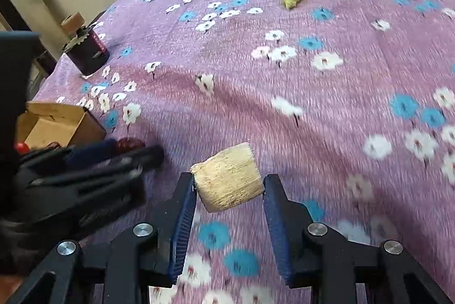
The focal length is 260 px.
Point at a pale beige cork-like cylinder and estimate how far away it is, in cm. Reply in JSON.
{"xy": [229, 178], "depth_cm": 11.3}
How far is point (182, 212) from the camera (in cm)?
9.1
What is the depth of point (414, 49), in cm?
19.1
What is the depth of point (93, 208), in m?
0.110
